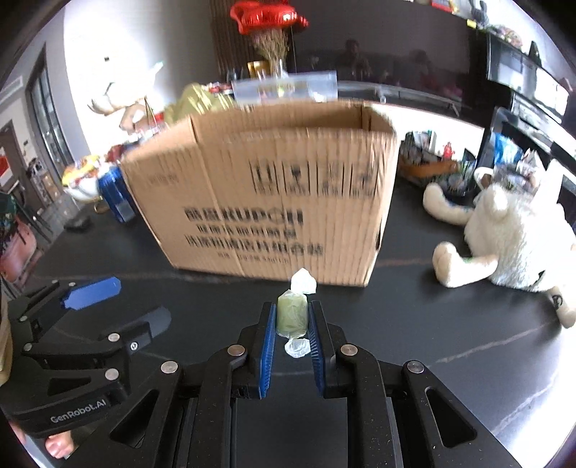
Give me the range from the camera to the open cardboard box at <266, 202>. Give it in cm.
15.3 cm
Estimate the distance from the camera to the small pale green wrapped candy at <292, 317>. Give it in cm.
11.3 cm
Note to self: check how much farther point <328, 61> is from the camera than point <187, 285>. Give it in cm.
79.0 cm
please estimate depth for point <409, 335>
Give it in cm.
17.6 cm
If I'm looking through this camera, how far away is point <100, 257>, in cm?
28.7 cm
which one is more distant point <232, 241> or point <360, 176>
point <232, 241>
what depth is point <282, 184> at
Give it in cm.
14.0 cm
Please compute the straight-line distance between the open cardboard box at <266, 202> and point <409, 335>. Give it in cm.
17.2 cm
